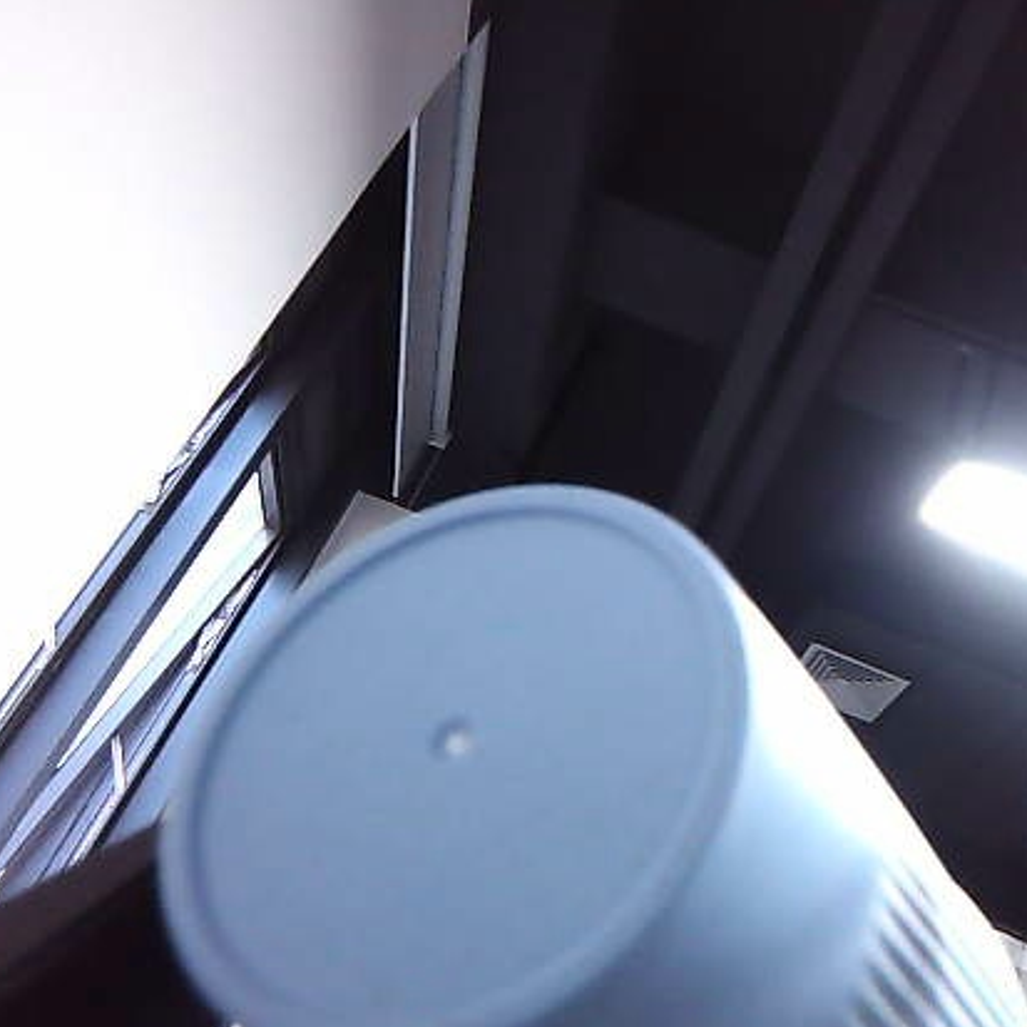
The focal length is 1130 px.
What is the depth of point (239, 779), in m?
0.093
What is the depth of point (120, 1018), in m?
0.090
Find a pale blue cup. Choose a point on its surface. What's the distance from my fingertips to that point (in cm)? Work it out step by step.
Where the fingertips would meet: at (661, 799), depth ≈ 13.3 cm
Pale blue cup: at (520, 819), depth ≈ 8.4 cm
Ahead = object depth − fingertip depth = 8.4 − 13.3 = -4.9 cm
Right of the fingertips ≈ -1.0 cm
Down from the fingertips ≈ -0.8 cm
Straight-line distance = √(ahead² + right² + down²) = √((-4.9)² + (-1.0)² + (-0.8)²) = 5.1 cm
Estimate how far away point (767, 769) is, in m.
0.084
